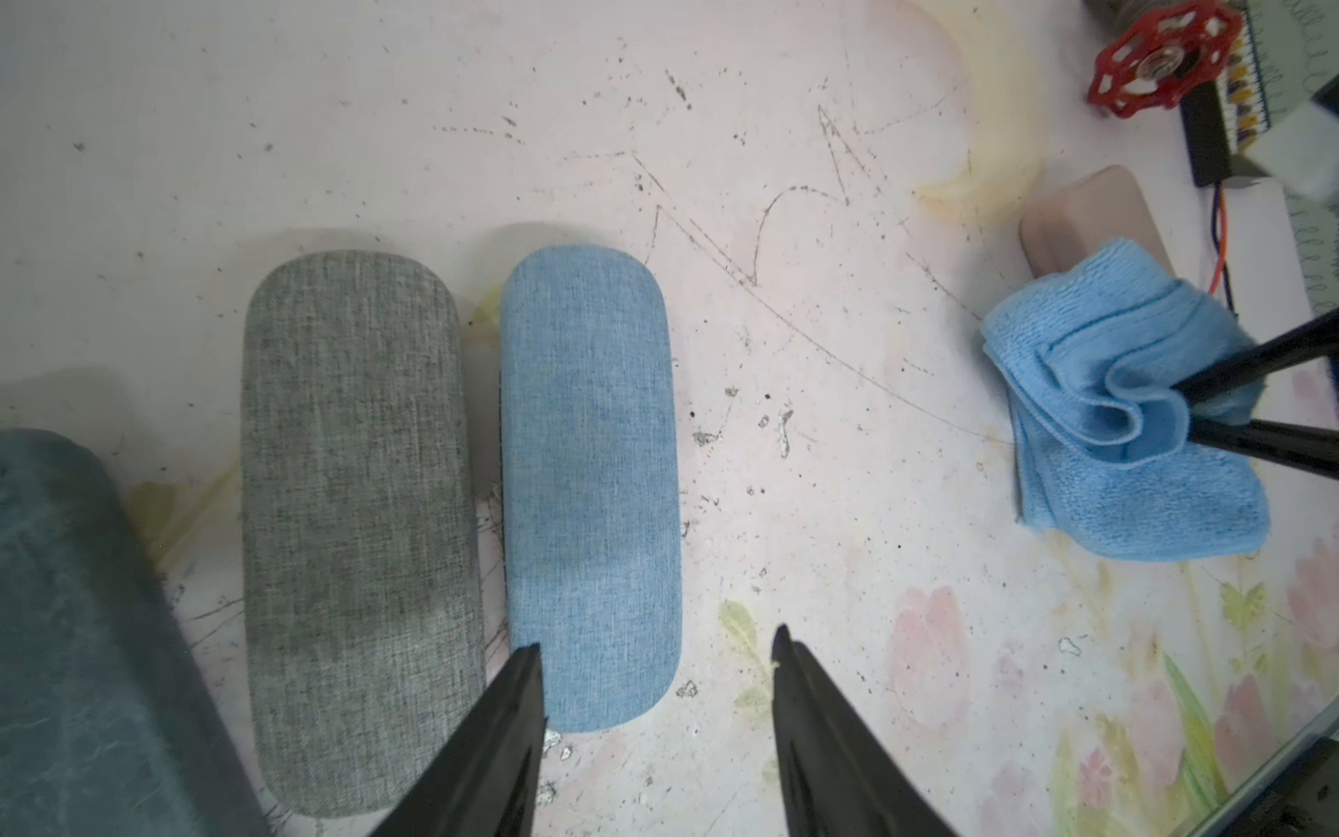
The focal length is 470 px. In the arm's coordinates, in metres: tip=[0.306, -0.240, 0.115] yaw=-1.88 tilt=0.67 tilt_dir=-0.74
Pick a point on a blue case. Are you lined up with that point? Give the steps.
Blue case: pixel (591, 448)
Where the gripper would land, going straight down: (600, 598)
Gap right in the picture ≈ -0.005 m
Gap up in the picture ≈ 0.046 m
Picture right, in the arm's axes = (cos(yaw), sin(yaw)) = (cos(-1.88), sin(-1.88)) = (-0.304, -0.953)
Picture up, in the arm's axes = (-sin(yaw), cos(yaw)) = (0.953, -0.304)
Move = gap right · picture right + gap up · picture up = -0.005 · (-0.304, -0.953) + 0.046 · (0.953, -0.304) = (0.045, -0.009) m
Target = tip + move = (0.306, -0.240) + (0.045, -0.009) = (0.351, -0.249) m
Length of the move = √(0.045² + (-0.009)²) = 0.046 m
Lined up (within 0.02 m)? 0.046 ≥ 0.02, so no
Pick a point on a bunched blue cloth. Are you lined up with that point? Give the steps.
Bunched blue cloth: pixel (1131, 465)
Where the gripper would land, going straight down: (600, 598)
Gap right in the picture ≈ 0.255 m
Gap up in the picture ≈ 0.042 m
Picture right, in the arm's axes = (cos(yaw), sin(yaw)) = (cos(-1.88), sin(-1.88)) = (-0.304, -0.953)
Picture up, in the arm's axes = (-sin(yaw), cos(yaw)) = (0.953, -0.304)
Move = gap right · picture right + gap up · picture up = 0.255 · (-0.304, -0.953) + 0.042 · (0.953, -0.304) = (-0.037, -0.256) m
Target = tip + move = (0.306, -0.240) + (-0.037, -0.256) = (0.269, -0.496) m
Length of the move = √((-0.037)² + (-0.256)²) = 0.259 m
Lined up (within 0.02 m)? 0.259 ≥ 0.02, so no
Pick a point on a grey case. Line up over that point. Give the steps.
Grey case: pixel (353, 507)
Where the gripper would land, going straight down: (600, 598)
Gap right in the picture ≈ -0.073 m
Gap up in the picture ≈ 0.029 m
Picture right, in the arm's axes = (cos(yaw), sin(yaw)) = (cos(-1.88), sin(-1.88)) = (-0.304, -0.953)
Picture up, in the arm's axes = (-sin(yaw), cos(yaw)) = (0.953, -0.304)
Move = gap right · picture right + gap up · picture up = -0.073 · (-0.304, -0.953) + 0.029 · (0.953, -0.304) = (0.050, 0.061) m
Target = tip + move = (0.306, -0.240) + (0.050, 0.061) = (0.356, -0.179) m
Length of the move = √(0.050² + 0.061²) = 0.079 m
Already lined up (within 0.02 m)? 0.079 ≥ 0.02, so no
